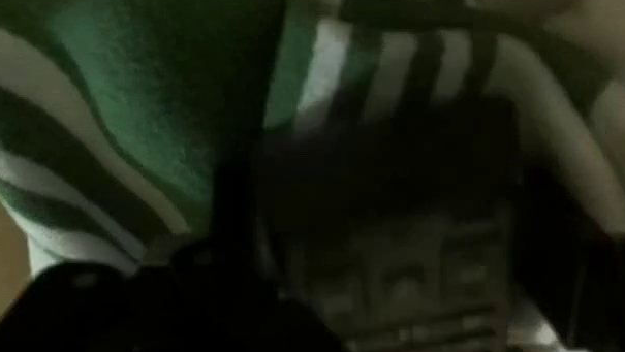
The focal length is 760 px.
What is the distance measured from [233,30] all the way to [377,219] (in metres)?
0.045

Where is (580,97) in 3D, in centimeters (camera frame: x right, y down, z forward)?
(5.3, -1.6, 15.6)

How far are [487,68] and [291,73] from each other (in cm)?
3.7

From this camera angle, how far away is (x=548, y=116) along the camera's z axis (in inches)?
5.89

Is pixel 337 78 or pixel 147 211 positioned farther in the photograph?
pixel 147 211

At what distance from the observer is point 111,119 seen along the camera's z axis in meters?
0.147

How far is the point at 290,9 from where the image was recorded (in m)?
0.137

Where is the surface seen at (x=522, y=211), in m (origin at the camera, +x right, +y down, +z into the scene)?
(0.040, 0.006, 0.151)

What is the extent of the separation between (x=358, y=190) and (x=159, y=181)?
4.1 centimetres

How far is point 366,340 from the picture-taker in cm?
15.4

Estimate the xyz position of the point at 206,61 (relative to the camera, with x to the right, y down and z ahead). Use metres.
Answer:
(-0.020, -0.022, 0.142)

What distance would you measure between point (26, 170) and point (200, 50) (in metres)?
0.046

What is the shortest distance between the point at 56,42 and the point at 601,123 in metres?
0.110

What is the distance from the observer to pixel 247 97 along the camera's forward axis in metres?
0.147

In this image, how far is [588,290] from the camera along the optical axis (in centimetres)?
13.7

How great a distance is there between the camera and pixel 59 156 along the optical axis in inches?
5.98

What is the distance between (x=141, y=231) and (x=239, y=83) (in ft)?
0.136

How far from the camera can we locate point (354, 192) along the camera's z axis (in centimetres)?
14.6

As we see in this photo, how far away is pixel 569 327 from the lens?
0.145 metres
